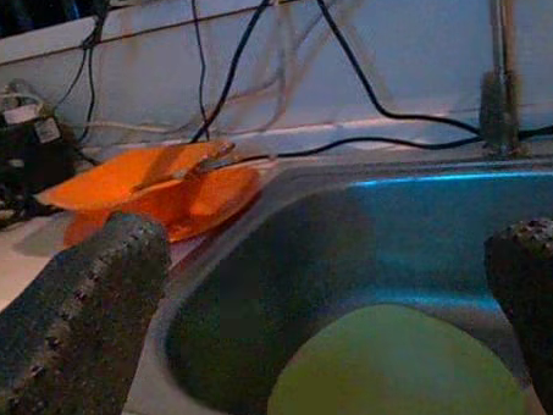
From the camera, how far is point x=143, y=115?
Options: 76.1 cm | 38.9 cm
76.1 cm
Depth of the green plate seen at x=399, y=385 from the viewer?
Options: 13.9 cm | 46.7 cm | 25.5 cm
46.7 cm
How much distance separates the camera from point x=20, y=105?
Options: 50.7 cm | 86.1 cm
86.1 cm
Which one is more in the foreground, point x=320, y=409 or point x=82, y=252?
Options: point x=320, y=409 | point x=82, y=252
point x=82, y=252
